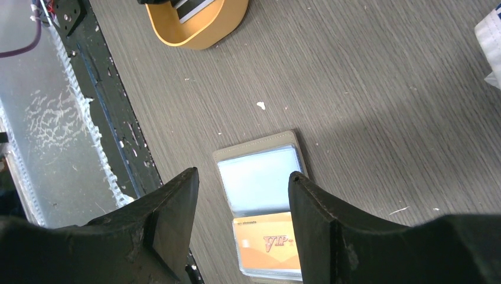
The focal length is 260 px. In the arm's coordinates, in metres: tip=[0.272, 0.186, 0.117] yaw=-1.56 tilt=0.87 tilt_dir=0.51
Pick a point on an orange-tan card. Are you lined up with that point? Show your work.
Orange-tan card: pixel (263, 231)
Spot straight below the gripper: (296, 151)
Error right in the picture ≈ -0.033 m
Error up in the picture ≈ -0.085 m
Picture right, in the arm's axes = (cos(yaw), sin(yaw)) = (cos(-1.56), sin(-1.56)) = (0.011, -1.000)
Picture up, in the arm's axes = (-sin(yaw), cos(yaw)) = (1.000, 0.011)
Move = error right × picture right + error up × picture up = -0.033 × (0.011, -1.000) + (-0.085) × (1.000, 0.011) = (-0.085, 0.032) m
Goal = tip + move = (0.272, 0.186) + (-0.085, 0.032) = (0.187, 0.218) m
Distance to move = √((-0.085)² + 0.032²) = 0.091 m
Lined up (within 0.02 m)? 0.091 ≥ 0.02, so no
